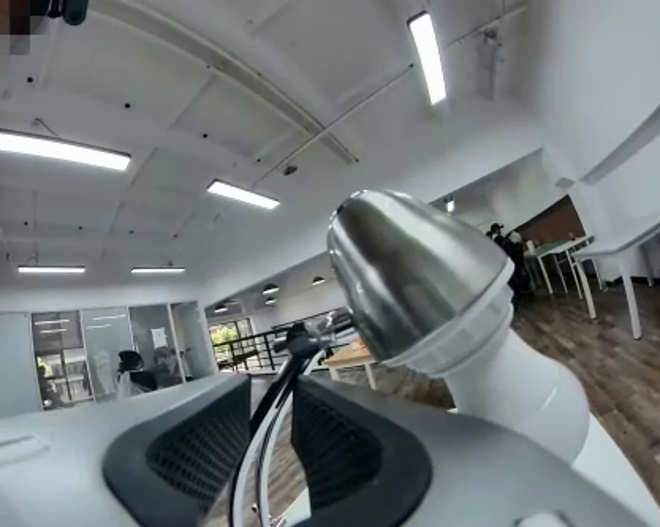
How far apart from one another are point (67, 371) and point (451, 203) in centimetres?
873.4

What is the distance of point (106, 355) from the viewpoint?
11.125 ft

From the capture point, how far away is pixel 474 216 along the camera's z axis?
4.894m

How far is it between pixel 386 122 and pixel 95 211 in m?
4.887

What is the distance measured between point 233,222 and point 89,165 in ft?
10.977

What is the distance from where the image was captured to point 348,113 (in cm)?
228.4

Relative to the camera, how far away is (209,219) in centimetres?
457.3

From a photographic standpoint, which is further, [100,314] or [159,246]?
[159,246]

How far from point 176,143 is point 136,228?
244.6 centimetres

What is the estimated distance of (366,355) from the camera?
65.13 inches

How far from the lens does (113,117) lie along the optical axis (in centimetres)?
160.1

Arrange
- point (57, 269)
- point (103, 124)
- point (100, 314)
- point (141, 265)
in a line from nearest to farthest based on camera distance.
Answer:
1. point (103, 124)
2. point (57, 269)
3. point (100, 314)
4. point (141, 265)

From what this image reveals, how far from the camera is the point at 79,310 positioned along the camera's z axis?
3.155 meters

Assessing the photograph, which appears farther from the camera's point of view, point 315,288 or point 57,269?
point 315,288

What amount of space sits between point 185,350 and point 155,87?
5714mm

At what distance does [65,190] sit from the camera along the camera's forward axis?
6.495 feet

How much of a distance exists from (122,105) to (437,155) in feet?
13.533

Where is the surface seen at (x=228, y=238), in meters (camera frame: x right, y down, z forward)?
(-2.417, -0.618, 5.346)

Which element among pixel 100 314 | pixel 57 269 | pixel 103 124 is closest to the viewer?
pixel 103 124

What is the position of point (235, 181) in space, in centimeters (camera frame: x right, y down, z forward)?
(-157.7, -142.4, 369.6)

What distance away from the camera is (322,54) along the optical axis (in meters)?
1.940

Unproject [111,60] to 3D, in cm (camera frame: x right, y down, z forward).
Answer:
(-176.4, -180.1, 109.9)

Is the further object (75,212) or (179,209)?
(179,209)
